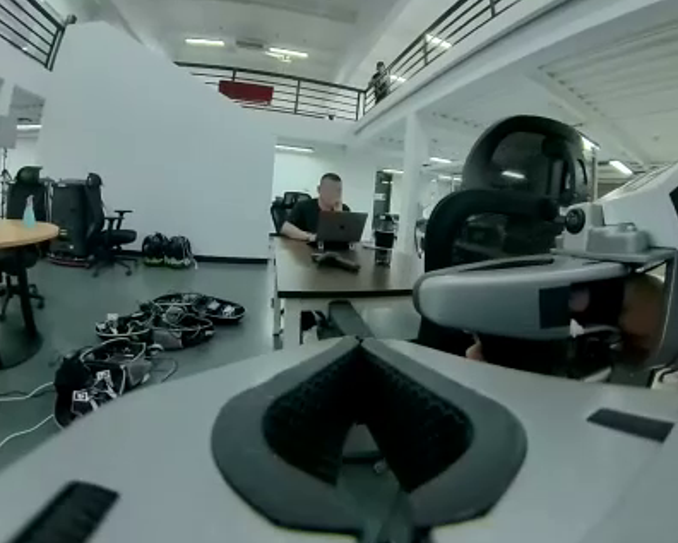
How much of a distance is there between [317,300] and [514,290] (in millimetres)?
761

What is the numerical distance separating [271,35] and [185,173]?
6.023m

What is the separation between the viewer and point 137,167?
2937mm

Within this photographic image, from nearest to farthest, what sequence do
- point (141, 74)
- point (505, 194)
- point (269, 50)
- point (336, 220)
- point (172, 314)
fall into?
1. point (505, 194)
2. point (336, 220)
3. point (172, 314)
4. point (141, 74)
5. point (269, 50)

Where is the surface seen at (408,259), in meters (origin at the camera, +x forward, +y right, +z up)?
(1.428, 0.387, 0.060)

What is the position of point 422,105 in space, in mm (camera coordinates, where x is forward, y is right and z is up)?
(2829, 1094, 2152)

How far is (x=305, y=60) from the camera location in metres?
6.590

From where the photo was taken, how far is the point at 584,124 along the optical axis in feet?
7.601

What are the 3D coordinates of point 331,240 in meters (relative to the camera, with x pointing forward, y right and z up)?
(1.601, -0.049, 0.189)

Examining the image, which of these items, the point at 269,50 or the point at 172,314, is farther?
the point at 269,50

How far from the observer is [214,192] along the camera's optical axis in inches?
136.14

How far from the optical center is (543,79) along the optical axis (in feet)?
5.659

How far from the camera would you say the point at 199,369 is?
1.496 m

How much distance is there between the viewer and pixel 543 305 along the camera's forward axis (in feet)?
0.322

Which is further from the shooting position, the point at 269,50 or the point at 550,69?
the point at 269,50

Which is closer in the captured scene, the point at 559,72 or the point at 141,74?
the point at 559,72

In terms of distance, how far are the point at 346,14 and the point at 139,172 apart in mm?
6167

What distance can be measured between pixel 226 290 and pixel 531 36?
12.381ft

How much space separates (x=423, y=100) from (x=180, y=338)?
3613 mm

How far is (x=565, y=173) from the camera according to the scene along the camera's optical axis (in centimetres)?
35.3

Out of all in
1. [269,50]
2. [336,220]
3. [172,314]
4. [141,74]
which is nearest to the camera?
[336,220]

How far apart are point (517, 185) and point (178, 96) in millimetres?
4333

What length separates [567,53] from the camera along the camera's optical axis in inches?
43.20
